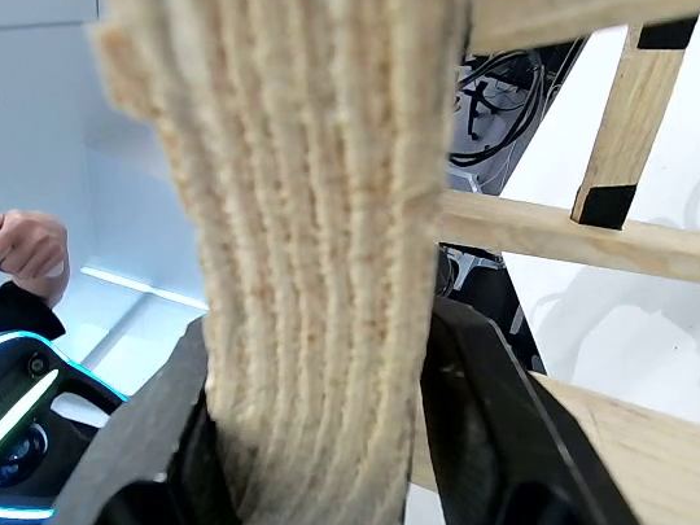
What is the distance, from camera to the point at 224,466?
61 millimetres

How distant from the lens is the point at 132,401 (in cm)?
5.9

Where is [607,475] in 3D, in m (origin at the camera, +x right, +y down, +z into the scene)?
(0.040, 0.033, 0.060)

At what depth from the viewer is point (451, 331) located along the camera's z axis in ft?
0.205

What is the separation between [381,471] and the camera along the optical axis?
5.9 centimetres

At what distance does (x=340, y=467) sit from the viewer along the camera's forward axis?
0.059 metres

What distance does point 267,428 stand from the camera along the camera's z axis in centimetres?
5.9

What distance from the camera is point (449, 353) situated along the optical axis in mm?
62

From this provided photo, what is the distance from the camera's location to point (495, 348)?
64 millimetres

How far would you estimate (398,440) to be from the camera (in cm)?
5.9

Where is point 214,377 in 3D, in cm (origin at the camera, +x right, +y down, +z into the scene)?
(-1.9, 1.7, 5.5)
